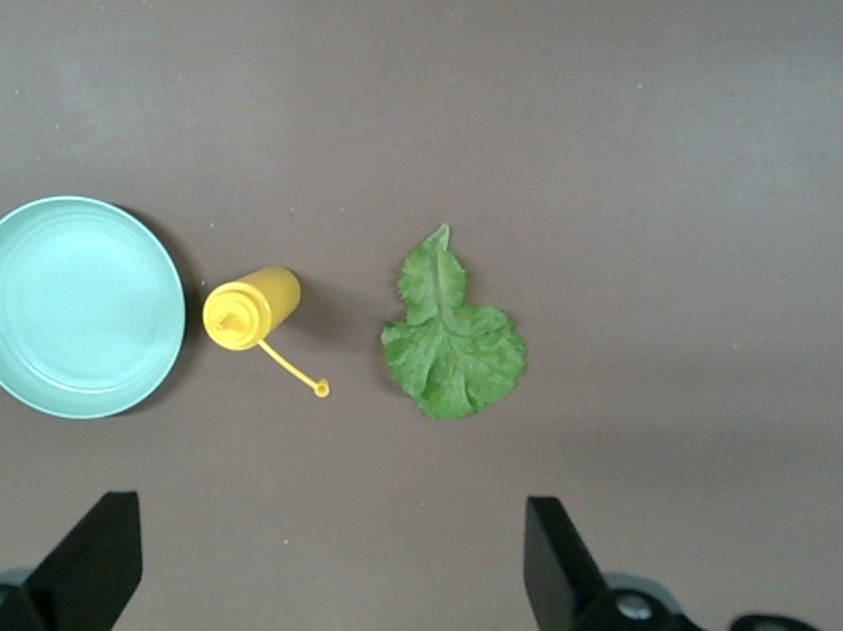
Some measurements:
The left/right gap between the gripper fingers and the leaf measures 3.1 inches right.
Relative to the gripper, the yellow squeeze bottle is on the left.
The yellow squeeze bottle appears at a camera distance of 17.3 inches.
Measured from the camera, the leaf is 22.8 inches away.
